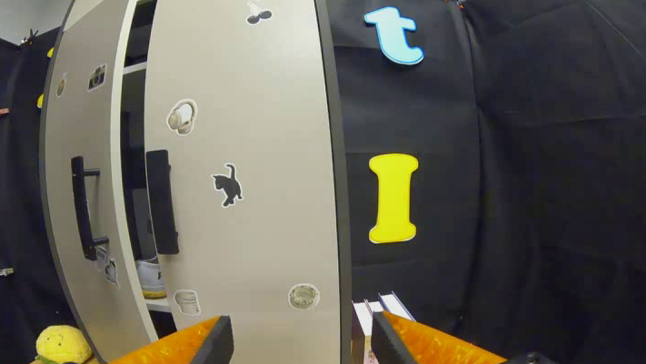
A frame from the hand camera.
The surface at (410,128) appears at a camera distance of 0.885 m.
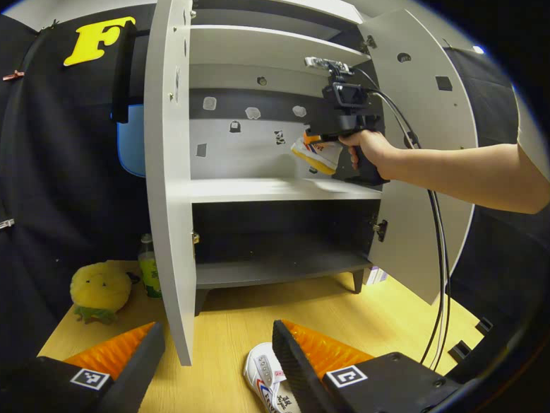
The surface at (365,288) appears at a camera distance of 0.612 m.
